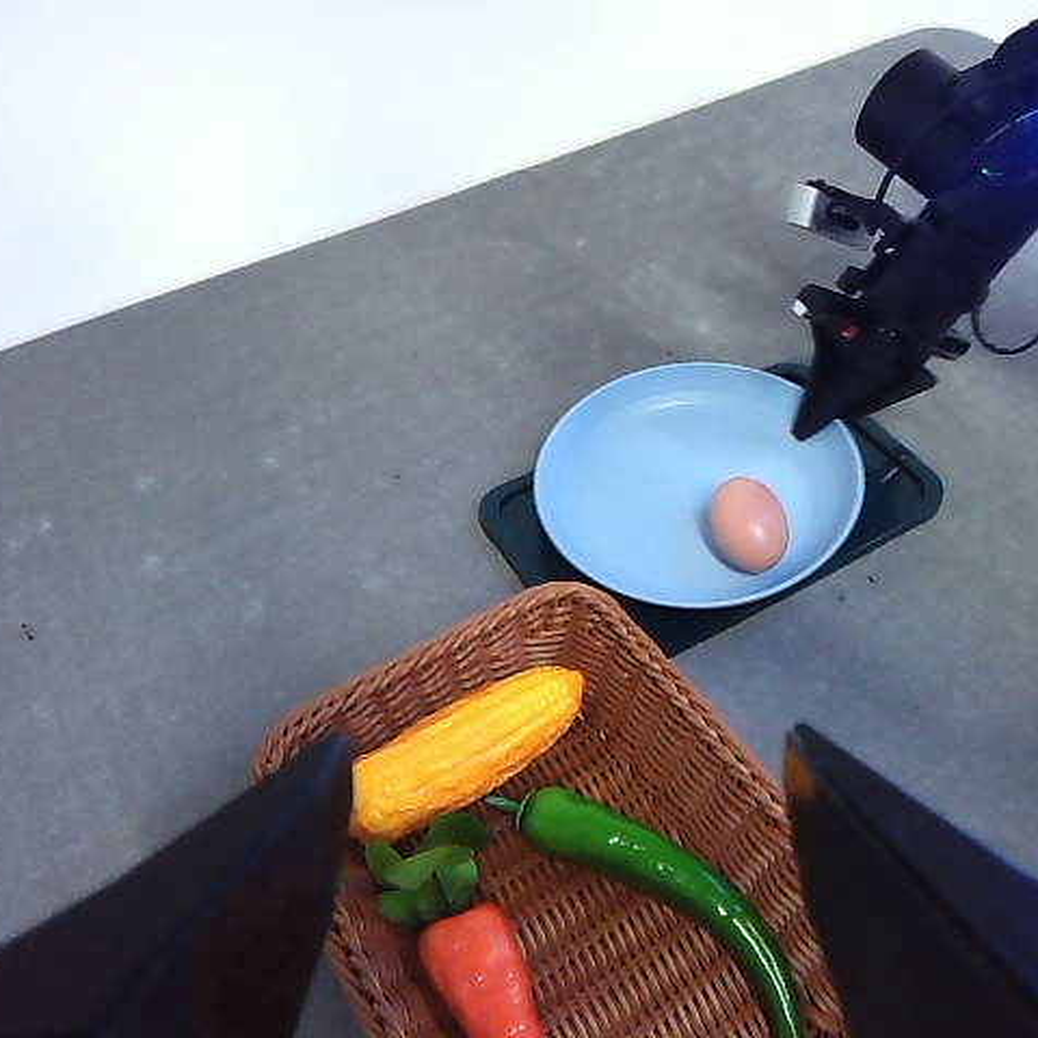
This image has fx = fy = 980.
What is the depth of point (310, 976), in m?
0.110
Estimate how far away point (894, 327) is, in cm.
57.6
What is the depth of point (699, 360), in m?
0.743
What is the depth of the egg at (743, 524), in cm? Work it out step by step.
True size: about 4.8 cm
Edges: (708, 524), (788, 524)
Apparent size = 788 - 708 = 80 px
Depth = focal length * true size / apparent size = 980 * 4.8 / 80 = 58.8 cm
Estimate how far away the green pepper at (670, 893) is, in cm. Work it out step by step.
True size: about 14.0 cm
Edges: (539, 789), (795, 992)
Apparent size = sqrt((795 - 539)^2 + (992 - 789)^2) = 327 px
Depth = focal length * true size / apparent size = 980 * 14.0 / 327 = 42.0 cm
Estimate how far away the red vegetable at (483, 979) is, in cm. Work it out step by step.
True size: about 3.5 cm
Edges: (442, 993), (524, 966)
Apparent size = sqrt((524 - 442)^2 + (993 - 966)^2) = 86 px
Depth = focal length * true size / apparent size = 980 * 3.5 / 86 = 39.9 cm
